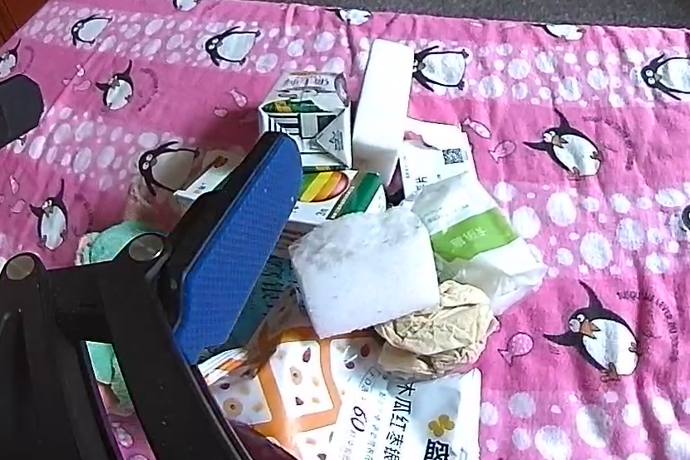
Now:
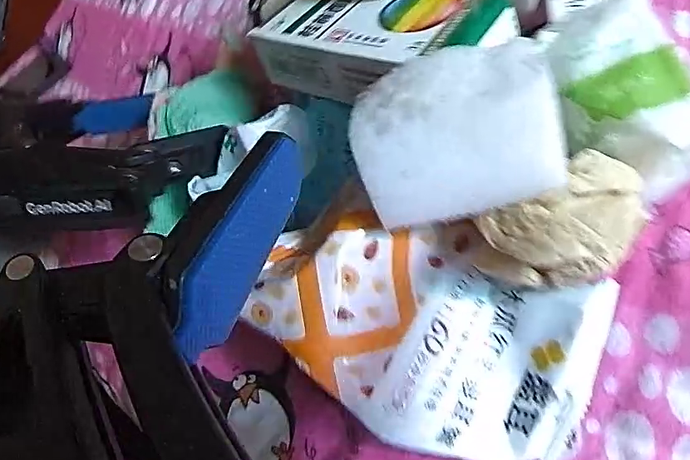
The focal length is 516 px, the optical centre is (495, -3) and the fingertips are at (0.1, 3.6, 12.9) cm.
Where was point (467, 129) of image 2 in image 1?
[378, 265]
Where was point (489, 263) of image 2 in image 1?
[389, 360]
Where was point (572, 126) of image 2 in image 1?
[436, 264]
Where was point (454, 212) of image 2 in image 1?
[367, 323]
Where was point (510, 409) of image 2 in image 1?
out of view
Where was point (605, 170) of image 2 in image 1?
[462, 292]
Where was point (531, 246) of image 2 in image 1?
[420, 342]
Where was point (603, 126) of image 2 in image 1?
[455, 265]
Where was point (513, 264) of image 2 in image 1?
[407, 357]
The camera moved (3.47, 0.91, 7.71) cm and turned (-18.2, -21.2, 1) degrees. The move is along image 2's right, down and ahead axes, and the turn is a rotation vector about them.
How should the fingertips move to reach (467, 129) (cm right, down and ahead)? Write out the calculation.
In image 1: (378, 265)
Lens distortion: too large to triangulate
Depth by eye ≈ 13.4 cm
Right of the camera = (x − centre x) × depth ÷ focal length = (467 − 495) × 13.4 ÷ 516 = -0.7 cm
Down from the camera = (y − centre y) × depth ÷ focal length = (129 − (-3)) × 13.4 ÷ 516 = 3.4 cm
Offset = (right, down, depth) − fingertips = (-0.7, 3.4, 13.4) − (0.1, 3.6, 12.9) = (-0.8, -0.2, 0.5) cm
Is that point where the fingertips would close? yes
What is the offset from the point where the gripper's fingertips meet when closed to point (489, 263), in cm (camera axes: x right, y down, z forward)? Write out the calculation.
In image 1: (389, 360)
Lens distortion: too large to triangulate
Depth by eye ≈ 14.9 cm
Right of the camera ≈ -0.2 cm
Down from the camera ≈ 8.5 cm
Offset = (right, down, depth) − fingertips = (-0.2, 8.5, 14.9) − (0.1, 3.6, 12.9) = (-0.3, 4.9, 2.0) cm
Is that point where the fingertips would close? no
